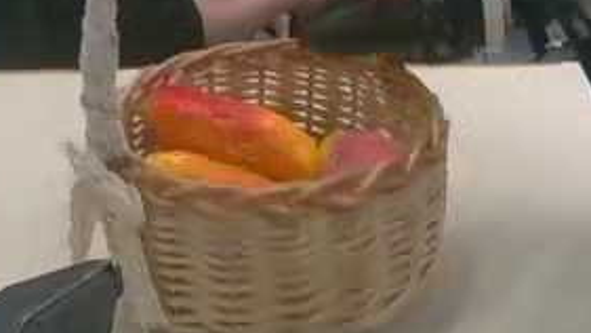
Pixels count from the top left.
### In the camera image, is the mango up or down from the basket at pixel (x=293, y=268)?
Up

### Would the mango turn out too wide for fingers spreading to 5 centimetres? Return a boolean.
False

